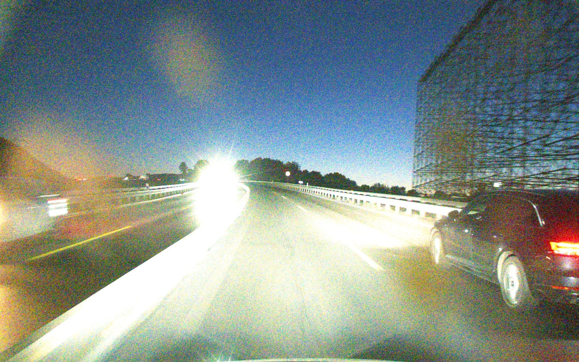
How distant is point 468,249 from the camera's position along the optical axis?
7430 millimetres

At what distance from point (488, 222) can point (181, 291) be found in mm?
4454

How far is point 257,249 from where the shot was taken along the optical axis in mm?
10811

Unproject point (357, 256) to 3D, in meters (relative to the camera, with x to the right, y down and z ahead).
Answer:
(1.31, 1.54, 10.04)

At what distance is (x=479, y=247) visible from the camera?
7072 mm

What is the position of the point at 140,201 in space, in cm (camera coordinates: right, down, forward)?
(-1021, 149, 3234)

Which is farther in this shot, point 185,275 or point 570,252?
point 185,275

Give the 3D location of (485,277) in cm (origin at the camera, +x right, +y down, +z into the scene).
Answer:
(271, 133, 689)

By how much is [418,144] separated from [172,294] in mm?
60926

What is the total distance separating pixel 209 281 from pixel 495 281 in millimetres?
4152

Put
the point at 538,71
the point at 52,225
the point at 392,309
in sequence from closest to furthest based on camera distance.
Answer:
the point at 392,309, the point at 52,225, the point at 538,71

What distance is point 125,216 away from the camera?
1996cm

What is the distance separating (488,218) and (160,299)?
4.66 m

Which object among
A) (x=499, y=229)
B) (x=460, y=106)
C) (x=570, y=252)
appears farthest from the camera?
(x=460, y=106)

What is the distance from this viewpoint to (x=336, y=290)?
22.3ft

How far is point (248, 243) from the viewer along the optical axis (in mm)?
11880

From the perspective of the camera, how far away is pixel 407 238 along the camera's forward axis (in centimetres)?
1340

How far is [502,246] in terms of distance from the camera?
629cm

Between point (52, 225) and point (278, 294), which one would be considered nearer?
point (278, 294)

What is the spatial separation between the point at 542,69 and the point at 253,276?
2716 cm

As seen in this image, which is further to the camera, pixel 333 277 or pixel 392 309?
pixel 333 277

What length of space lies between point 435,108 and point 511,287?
5273cm

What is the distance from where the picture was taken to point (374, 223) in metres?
18.3
